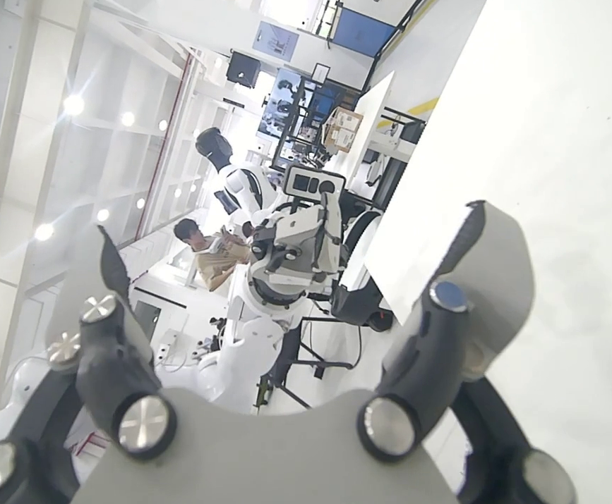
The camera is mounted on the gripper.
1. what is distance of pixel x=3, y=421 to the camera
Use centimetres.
~35.3 centimetres.
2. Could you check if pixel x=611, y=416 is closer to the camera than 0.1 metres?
No.
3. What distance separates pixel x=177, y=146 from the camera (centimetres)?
~568.8 centimetres.
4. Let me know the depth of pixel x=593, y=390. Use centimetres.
~21.5 centimetres.
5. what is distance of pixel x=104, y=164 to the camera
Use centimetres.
~440.9 centimetres.
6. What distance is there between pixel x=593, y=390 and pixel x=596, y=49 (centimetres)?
~28.2 centimetres.
